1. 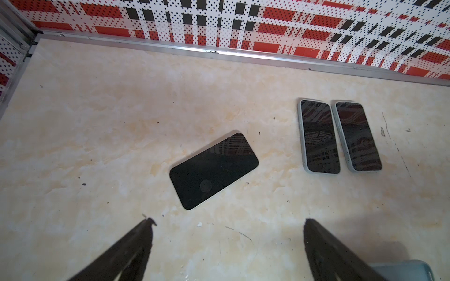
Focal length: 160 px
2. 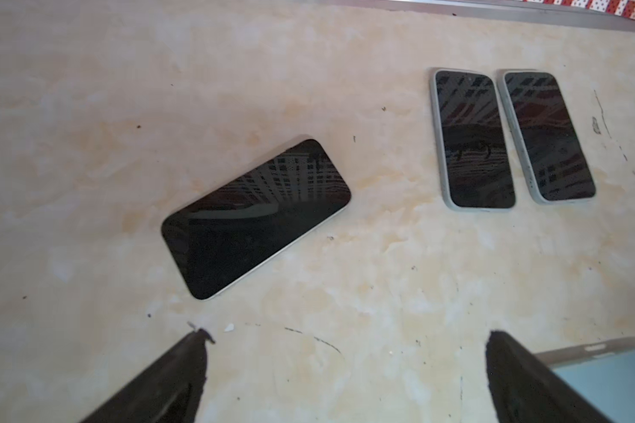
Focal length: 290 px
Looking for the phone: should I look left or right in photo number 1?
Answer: right
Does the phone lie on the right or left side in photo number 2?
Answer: right
